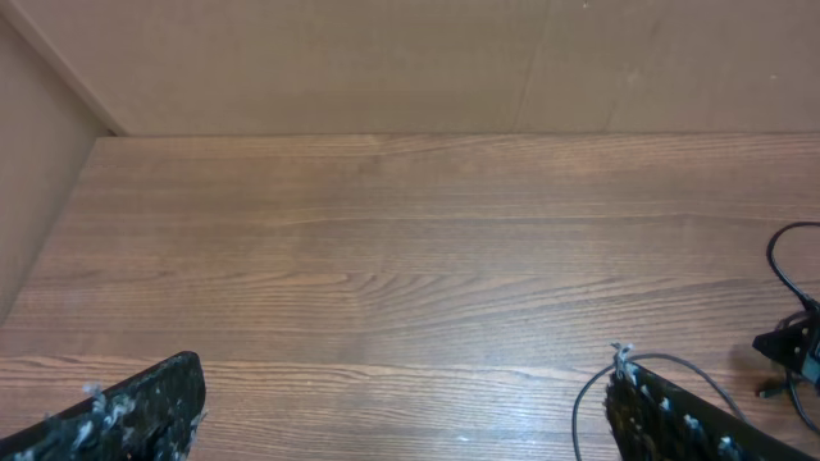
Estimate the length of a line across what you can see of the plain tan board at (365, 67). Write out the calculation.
Actual span ≈ 67.9 cm
Edges: (64, 67), (528, 67)
Span in pixels = 528 - 64 = 464 px
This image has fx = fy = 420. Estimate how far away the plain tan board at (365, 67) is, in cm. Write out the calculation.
Distance from the camera = focal length · actual span / span in pixels = 420 · 67.9 / 464 = 61.5 cm
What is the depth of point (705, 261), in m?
0.57
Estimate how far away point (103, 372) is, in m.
0.53
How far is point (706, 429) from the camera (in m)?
0.07
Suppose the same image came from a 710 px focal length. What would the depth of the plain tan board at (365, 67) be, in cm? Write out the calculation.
Distance from the camera = focal length · actual span / span in pixels = 710 · 67.9 / 464 = 103.9 cm
